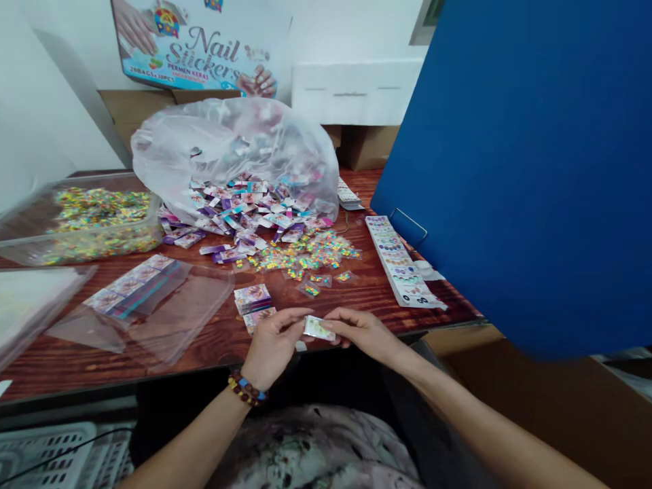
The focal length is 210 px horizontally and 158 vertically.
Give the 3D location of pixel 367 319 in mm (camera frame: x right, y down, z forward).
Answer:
(56, 140, 321)

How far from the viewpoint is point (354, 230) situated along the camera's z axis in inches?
26.25

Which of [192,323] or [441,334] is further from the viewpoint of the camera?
[441,334]

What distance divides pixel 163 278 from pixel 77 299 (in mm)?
171

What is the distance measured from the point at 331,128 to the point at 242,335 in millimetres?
1070

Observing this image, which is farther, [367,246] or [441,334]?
[367,246]

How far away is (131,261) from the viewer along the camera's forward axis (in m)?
0.451

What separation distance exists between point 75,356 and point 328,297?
17.77 inches

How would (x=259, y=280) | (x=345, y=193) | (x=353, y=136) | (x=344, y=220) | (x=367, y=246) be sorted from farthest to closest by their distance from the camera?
(x=353, y=136), (x=345, y=193), (x=344, y=220), (x=367, y=246), (x=259, y=280)

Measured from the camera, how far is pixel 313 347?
359mm

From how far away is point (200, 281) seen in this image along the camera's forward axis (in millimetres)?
425

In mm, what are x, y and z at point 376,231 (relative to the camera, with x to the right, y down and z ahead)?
(131, -45, 620)

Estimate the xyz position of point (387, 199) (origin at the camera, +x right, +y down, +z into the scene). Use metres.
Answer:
(0.172, -0.175, 0.671)

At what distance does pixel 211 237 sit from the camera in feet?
1.838

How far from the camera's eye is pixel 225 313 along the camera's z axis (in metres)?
0.378

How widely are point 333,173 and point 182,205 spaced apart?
0.444 metres

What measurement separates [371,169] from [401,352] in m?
1.088

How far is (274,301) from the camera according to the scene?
420 mm

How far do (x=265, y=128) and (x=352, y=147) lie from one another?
1.615 ft

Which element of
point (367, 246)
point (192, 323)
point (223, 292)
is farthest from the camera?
point (367, 246)

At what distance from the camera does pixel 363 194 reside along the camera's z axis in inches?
35.18

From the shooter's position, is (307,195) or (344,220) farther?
(344,220)

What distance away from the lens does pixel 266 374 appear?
0.238 m
